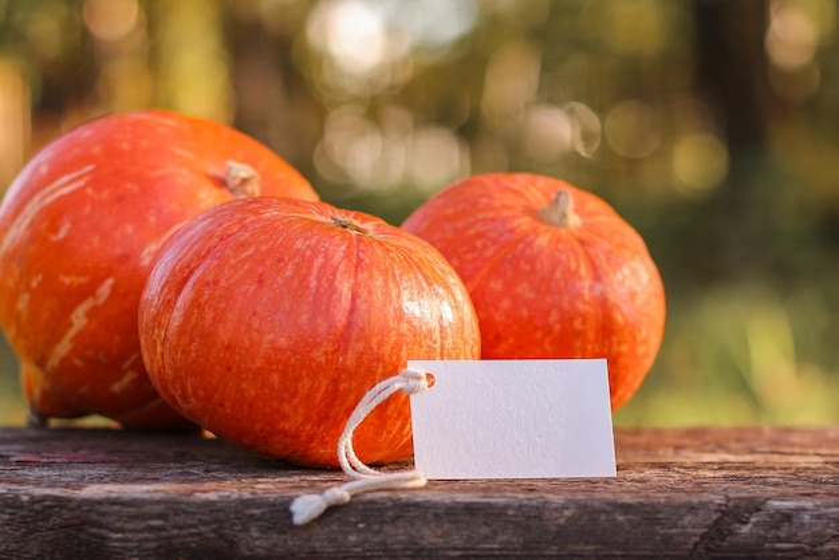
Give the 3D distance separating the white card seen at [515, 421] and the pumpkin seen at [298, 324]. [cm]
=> About 10.4 cm
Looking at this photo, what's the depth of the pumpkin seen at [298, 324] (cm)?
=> About 61.5 cm
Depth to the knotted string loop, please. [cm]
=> About 59.7 cm
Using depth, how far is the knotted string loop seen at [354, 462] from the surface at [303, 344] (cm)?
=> About 5.7 cm
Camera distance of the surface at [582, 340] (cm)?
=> About 75.5 cm
